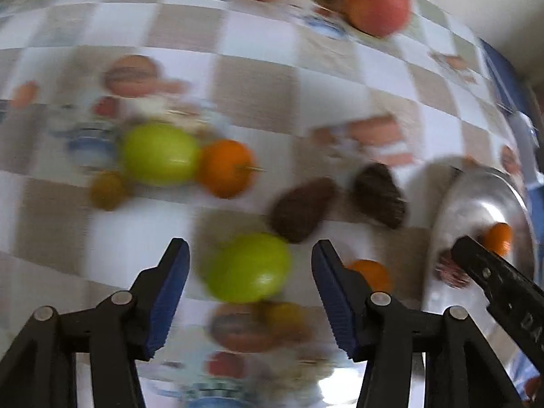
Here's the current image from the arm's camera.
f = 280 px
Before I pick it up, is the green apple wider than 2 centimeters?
Yes.

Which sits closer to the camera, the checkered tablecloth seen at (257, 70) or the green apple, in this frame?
The green apple.

